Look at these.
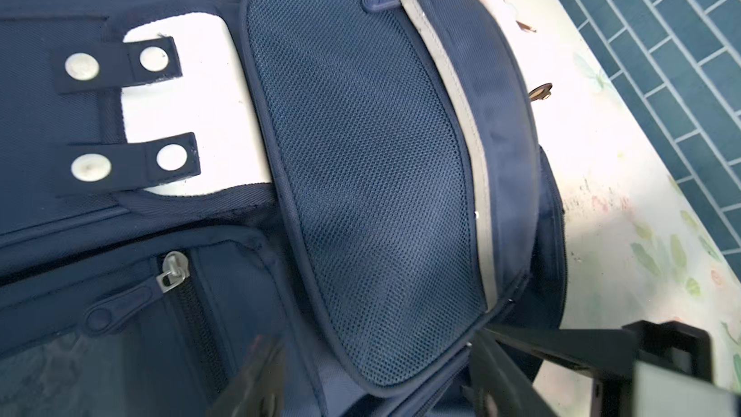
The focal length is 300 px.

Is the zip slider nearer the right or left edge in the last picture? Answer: left
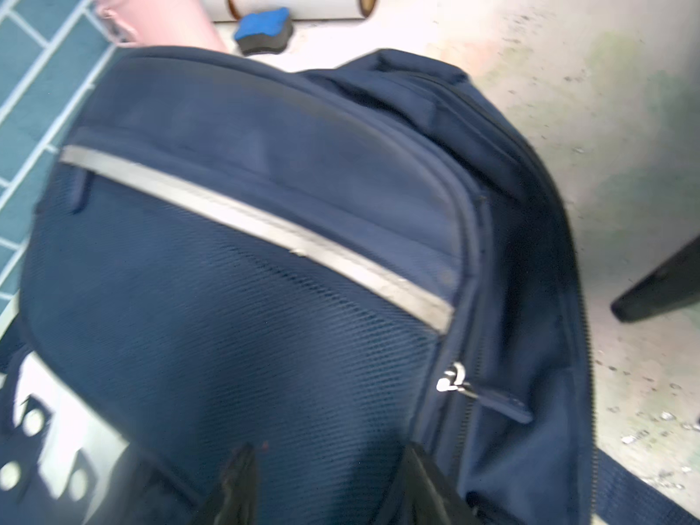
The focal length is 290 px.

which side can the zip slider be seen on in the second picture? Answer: right
